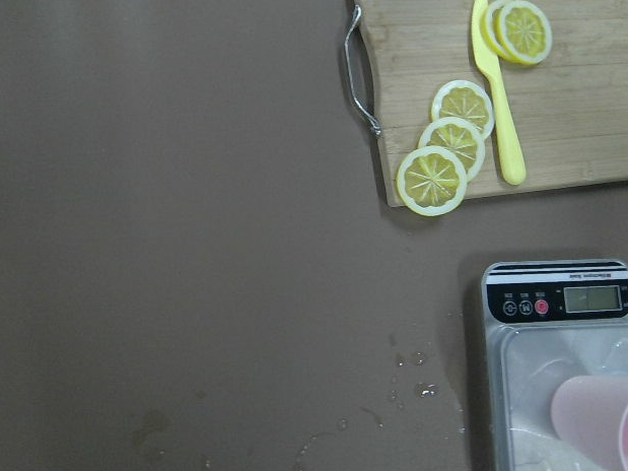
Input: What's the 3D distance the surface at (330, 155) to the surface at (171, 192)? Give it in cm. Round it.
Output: My estimate is 13 centimeters.
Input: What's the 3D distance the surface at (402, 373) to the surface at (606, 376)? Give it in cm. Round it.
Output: My estimate is 16 centimeters.
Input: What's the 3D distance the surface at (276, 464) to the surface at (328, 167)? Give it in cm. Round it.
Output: My estimate is 24 centimeters.
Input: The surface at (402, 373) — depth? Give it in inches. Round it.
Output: 15 inches or so.
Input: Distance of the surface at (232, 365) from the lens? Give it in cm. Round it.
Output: That's 37 centimeters.
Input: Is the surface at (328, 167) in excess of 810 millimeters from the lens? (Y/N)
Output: N.
